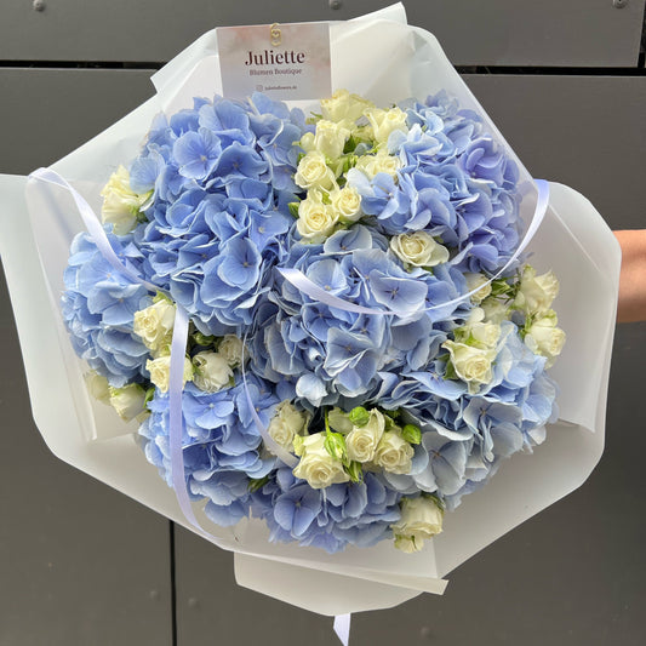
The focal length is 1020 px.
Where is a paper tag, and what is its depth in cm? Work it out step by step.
Position in the image: (275, 61)
Endpoints: (219, 58), (329, 62)
Size in pixels = √((329 − 219)² + (62 − 58)²) = 110 px
Physical size ≈ 8.6 cm
Depth = focal length × physical size ÷ size in pixels = 1020 × 8.6 ÷ 110 = 79.7 cm
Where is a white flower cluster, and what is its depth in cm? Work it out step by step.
Position in the image: (337, 161)
Endpoints: (306, 240), (370, 102)
Size in pixels = √((370 − 306)² + (240 − 102)²) = 152 px
Physical size ≈ 11.5 cm
Depth = focal length × physical size ÷ size in pixels = 1020 × 11.5 ÷ 152 = 77.2 cm
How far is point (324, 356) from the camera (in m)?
0.731
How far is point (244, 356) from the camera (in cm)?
77.0
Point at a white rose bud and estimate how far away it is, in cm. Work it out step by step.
Position in the image: (120, 203)
Endpoints: (119, 166), (123, 234)
Size in pixels = √((123 − 119)² + (234 − 166)²) = 68 px
Physical size ≈ 5.3 cm
Depth = focal length × physical size ÷ size in pixels = 1020 × 5.3 ÷ 68 = 79.5 cm
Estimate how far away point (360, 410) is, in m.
0.733
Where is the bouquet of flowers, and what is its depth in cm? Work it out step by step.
Position in the image: (343, 349)
Endpoints: (103, 196), (543, 433)
Size in pixels = √((543 − 103)² + (433 − 196)²) = 500 px
Physical size ≈ 37.0 cm
Depth = focal length × physical size ÷ size in pixels = 1020 × 37.0 ÷ 500 = 75.5 cm
